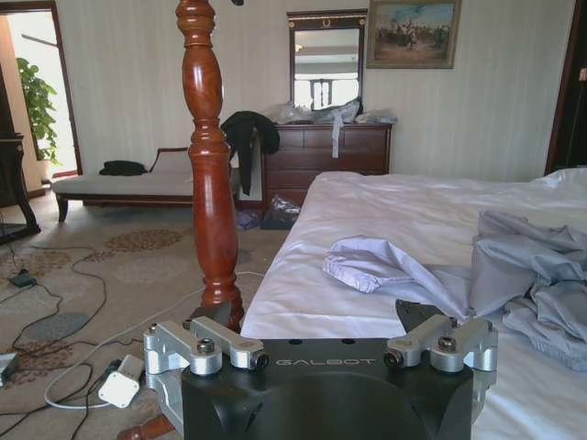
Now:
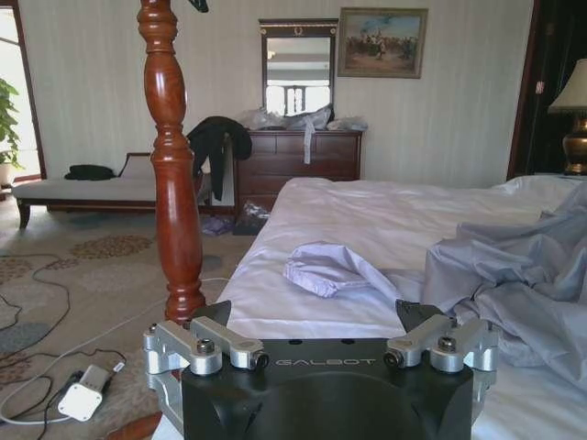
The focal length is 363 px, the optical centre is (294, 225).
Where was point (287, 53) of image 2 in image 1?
[315, 46]
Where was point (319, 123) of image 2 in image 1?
[348, 116]
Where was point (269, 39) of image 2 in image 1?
[297, 33]
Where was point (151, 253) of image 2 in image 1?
[182, 246]
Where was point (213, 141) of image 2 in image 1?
[241, 136]
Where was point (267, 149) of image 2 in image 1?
[295, 144]
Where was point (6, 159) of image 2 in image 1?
[46, 156]
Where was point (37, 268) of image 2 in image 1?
[75, 260]
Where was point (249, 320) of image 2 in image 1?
[292, 314]
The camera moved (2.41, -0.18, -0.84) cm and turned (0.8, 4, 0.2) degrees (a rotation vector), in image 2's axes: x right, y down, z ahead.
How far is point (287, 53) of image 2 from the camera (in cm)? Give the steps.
In image 1: (315, 46)
Lens distortion: small
With the camera's turn undone = (315, 46) rotated by (-0.8, -4, -0.2) degrees = (289, 52)
Parallax in x = 289 − 287 = 2 px, too small to triangulate
Depth by eye ≈ 348.5 cm
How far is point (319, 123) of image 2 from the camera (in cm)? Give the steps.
In image 1: (348, 116)
Lens distortion: small
With the camera's turn undone = (348, 116) rotated by (-0.8, -4, -0.2) degrees = (322, 122)
Parallax in x = 322 − 319 = 3 px, too small to triangulate
Depth by eye ≈ 326.0 cm
